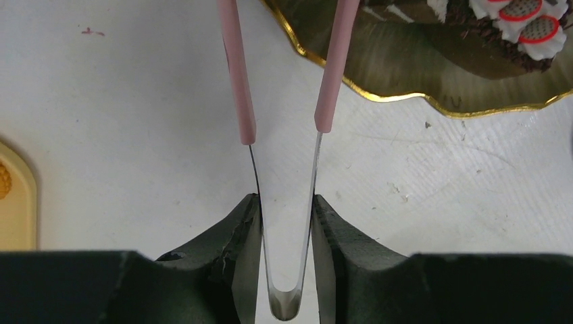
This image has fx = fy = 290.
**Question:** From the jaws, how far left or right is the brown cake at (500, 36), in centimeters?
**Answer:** 8 to the right

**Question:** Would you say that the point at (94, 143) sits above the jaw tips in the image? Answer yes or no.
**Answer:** Yes.

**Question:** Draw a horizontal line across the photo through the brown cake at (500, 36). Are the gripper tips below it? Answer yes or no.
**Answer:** Yes.

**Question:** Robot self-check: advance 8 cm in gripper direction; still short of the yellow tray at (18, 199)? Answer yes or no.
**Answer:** No.

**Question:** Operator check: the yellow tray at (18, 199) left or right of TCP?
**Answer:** left

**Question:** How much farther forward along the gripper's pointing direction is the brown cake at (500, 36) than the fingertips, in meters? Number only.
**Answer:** 0.03

